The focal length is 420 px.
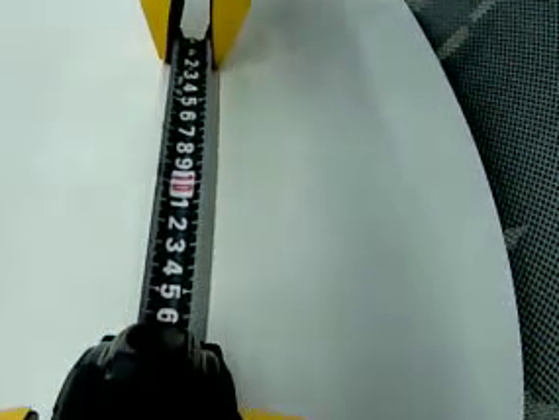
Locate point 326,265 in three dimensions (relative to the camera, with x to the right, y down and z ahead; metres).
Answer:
(0.023, 0.026, 0.198)

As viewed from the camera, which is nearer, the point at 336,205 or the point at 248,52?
the point at 336,205

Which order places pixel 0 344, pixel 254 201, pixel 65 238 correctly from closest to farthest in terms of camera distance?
1. pixel 0 344
2. pixel 65 238
3. pixel 254 201

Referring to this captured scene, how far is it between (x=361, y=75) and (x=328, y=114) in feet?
0.166

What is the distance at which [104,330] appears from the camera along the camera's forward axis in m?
0.161

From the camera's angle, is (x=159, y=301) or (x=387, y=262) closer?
(x=159, y=301)

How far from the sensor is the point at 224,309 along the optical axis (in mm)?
178

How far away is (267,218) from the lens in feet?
0.666

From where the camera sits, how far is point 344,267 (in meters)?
0.200

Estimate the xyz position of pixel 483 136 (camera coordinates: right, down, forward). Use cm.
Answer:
(16.0, -5.4, 28.7)

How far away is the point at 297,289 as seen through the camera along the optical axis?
189mm

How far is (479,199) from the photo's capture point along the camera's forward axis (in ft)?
0.792

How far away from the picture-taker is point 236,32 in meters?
0.221

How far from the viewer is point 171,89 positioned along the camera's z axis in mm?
214

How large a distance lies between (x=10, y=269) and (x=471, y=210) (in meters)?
0.255

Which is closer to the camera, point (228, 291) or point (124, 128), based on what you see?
point (228, 291)

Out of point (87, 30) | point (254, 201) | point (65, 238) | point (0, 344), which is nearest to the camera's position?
point (0, 344)

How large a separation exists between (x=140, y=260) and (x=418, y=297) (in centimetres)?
13.9

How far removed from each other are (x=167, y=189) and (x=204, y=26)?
0.462 feet

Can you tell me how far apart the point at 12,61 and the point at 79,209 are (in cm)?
13.3

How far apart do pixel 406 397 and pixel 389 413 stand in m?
0.012

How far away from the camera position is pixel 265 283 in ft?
0.615

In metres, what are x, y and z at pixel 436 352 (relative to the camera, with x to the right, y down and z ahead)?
(0.083, 0.067, 0.190)
